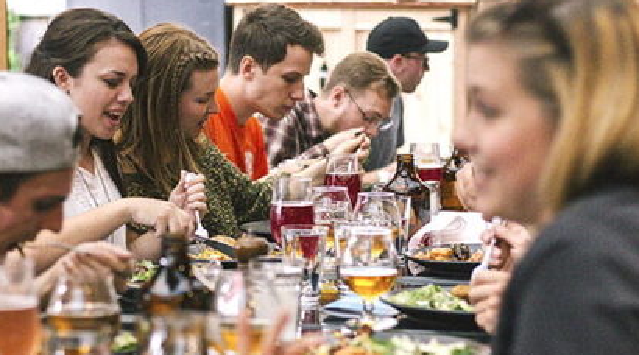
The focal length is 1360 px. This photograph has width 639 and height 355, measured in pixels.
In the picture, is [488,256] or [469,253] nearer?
[488,256]

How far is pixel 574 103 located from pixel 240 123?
13.8 feet

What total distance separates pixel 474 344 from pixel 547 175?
2.86ft

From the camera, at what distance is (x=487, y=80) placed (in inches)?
66.1

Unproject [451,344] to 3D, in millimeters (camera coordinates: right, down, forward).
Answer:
(235, 300, 2450)

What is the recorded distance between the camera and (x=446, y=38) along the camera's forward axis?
9.37 metres

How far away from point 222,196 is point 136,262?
1137 mm

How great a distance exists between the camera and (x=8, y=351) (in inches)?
73.1

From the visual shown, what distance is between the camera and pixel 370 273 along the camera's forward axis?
2.73 metres

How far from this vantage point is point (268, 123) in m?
6.49

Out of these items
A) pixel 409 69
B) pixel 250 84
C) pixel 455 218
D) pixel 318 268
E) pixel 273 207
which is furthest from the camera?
pixel 409 69

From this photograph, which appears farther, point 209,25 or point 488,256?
point 209,25

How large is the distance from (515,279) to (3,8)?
549 centimetres

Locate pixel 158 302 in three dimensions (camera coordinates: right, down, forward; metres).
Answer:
(-0.26, 0.21, 2.21)

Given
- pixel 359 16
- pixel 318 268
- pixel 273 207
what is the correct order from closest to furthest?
pixel 318 268 < pixel 273 207 < pixel 359 16

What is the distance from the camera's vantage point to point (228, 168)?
4750 mm

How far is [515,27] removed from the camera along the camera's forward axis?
167cm

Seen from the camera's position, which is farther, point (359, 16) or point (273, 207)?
point (359, 16)

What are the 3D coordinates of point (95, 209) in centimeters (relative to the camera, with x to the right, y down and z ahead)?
(-58, 8, 348)

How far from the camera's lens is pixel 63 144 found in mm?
2164

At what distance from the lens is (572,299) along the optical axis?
153cm

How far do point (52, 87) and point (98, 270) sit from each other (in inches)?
15.5

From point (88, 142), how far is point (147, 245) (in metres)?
0.34
